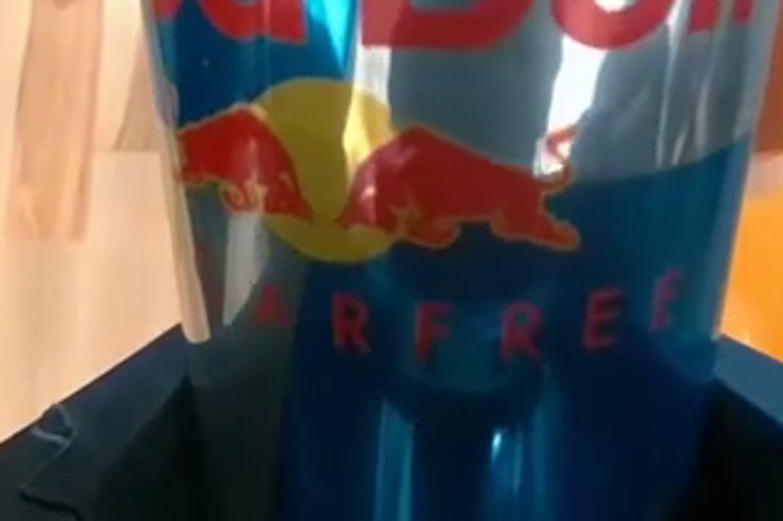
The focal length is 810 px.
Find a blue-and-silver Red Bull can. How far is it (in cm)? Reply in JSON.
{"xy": [452, 163], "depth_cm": 6.1}
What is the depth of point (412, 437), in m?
0.07
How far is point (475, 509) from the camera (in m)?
0.07
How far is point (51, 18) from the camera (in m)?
0.46
